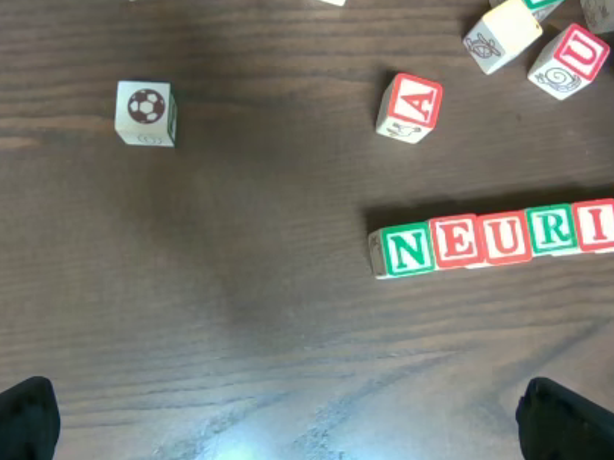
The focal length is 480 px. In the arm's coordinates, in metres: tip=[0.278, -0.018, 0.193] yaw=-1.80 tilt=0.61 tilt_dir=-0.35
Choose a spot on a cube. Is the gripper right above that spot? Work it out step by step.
Cube: pixel (507, 30)
Going straight down, the gripper lands at: (256, 341)
Gap right in the picture ~ 0.151 m
Gap up in the picture ~ 0.192 m
Picture right, in the arm's axes = (cos(yaw), sin(yaw)) = (cos(-1.80), sin(-1.80)) = (-0.227, -0.974)
Picture up, in the arm's axes = (-sin(yaw), cos(yaw)) = (0.974, -0.227)
Move = gap right * picture right + gap up * picture up = 0.151 * (-0.227, -0.974) + 0.192 * (0.974, -0.227) = (0.153, -0.191) m
New position = tip + move = (0.278, -0.018) + (0.153, -0.191) = (0.431, -0.209) m
Length of the move = sqrt(0.153**2 + (-0.191)**2) = 0.245 m
Lined up (within 0.02 m)? 0.245 >= 0.02, so no
